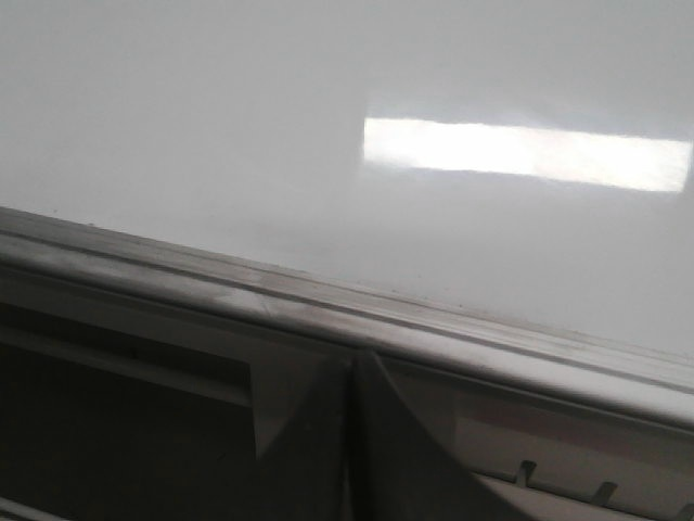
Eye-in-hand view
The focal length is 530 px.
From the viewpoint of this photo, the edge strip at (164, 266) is 19.0 centimetres away.
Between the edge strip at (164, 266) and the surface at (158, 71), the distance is 9.3 centimetres.
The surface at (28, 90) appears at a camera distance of 23.3 centimetres.
